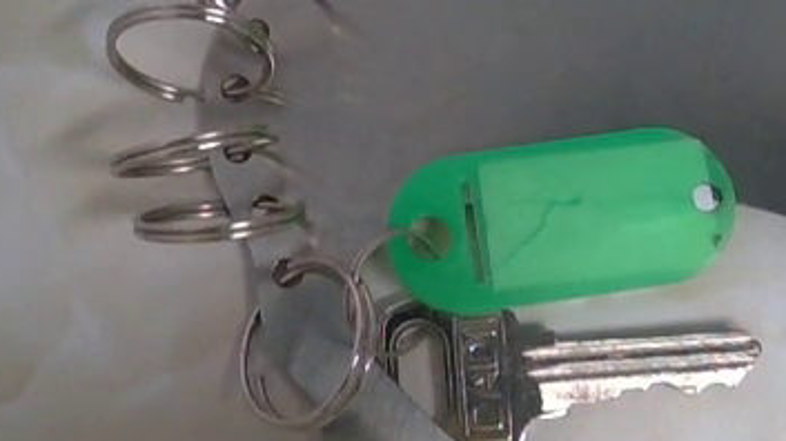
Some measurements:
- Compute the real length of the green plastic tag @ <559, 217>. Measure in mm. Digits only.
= 49
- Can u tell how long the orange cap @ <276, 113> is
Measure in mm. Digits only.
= no orange cap visible
